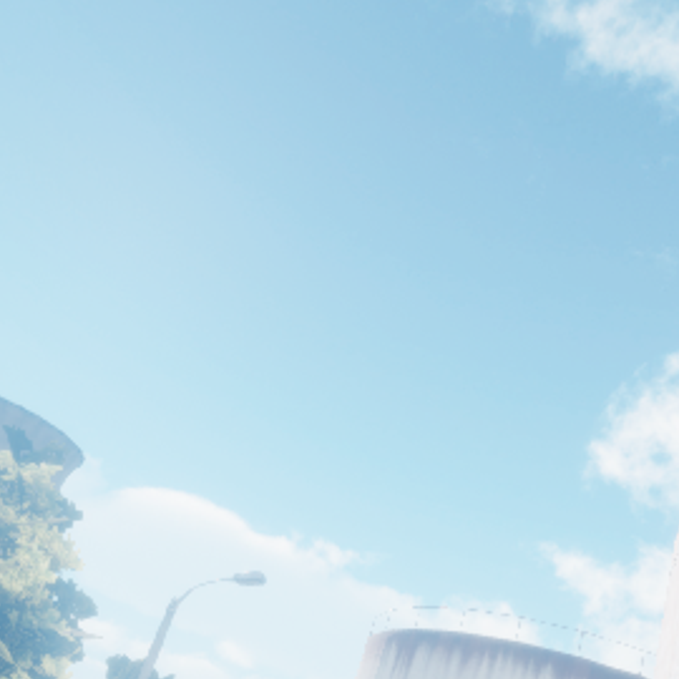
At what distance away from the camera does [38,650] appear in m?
18.8

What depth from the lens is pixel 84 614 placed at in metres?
21.8

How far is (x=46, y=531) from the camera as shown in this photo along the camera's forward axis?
21864mm

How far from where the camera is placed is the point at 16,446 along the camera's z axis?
2233 cm
